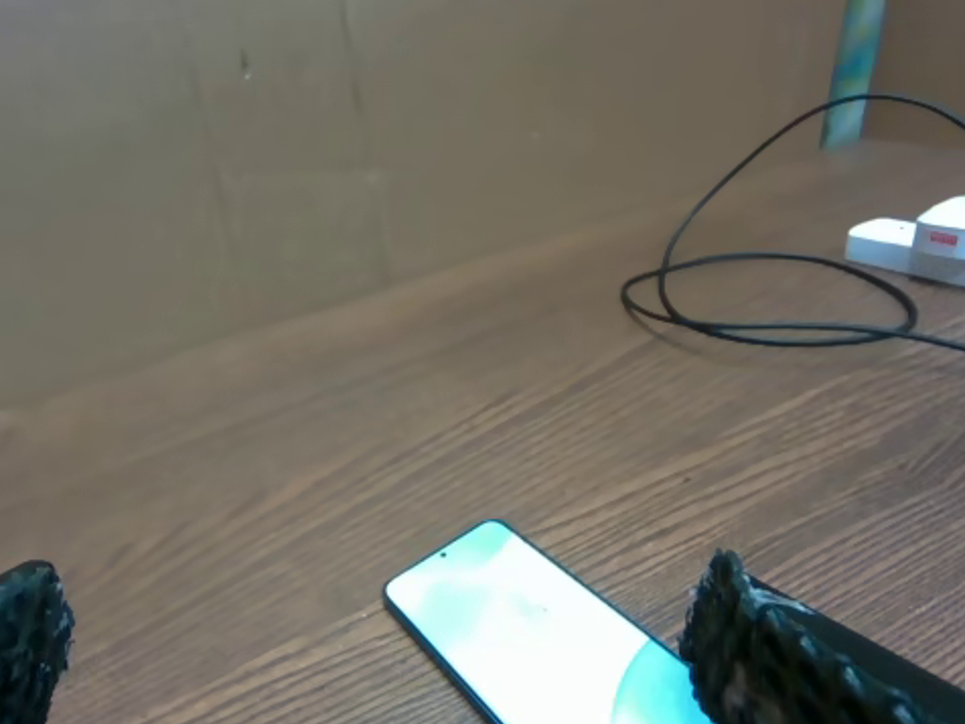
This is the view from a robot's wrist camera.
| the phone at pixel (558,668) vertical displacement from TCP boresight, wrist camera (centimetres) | 15.4 down |
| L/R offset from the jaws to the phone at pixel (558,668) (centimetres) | 6.8 right |
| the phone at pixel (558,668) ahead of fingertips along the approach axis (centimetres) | 11.4 |
